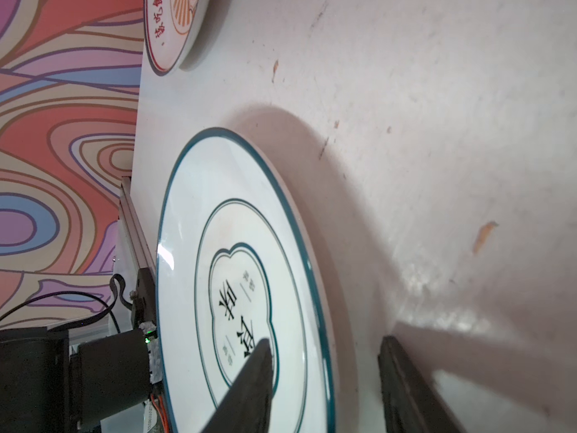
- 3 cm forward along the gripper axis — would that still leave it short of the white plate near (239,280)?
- Yep
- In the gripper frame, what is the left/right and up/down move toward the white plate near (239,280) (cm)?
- Shift 5.6 cm to the left and 2.9 cm down.
